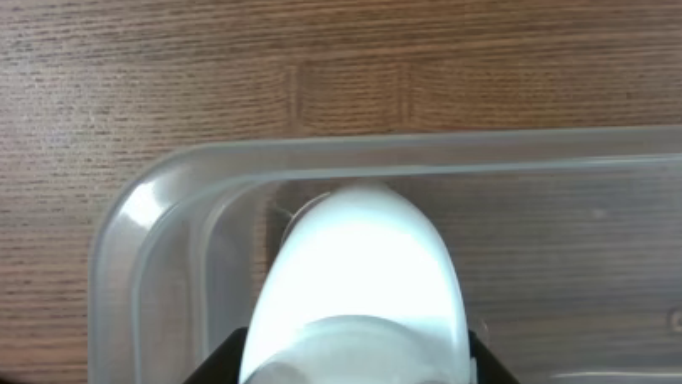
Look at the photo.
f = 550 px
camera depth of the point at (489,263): 7.1 inches
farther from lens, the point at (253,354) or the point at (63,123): the point at (63,123)
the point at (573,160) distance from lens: 7.0 inches
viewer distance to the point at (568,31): 6.9 inches
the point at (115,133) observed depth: 7.0 inches
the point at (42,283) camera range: 7.2 inches
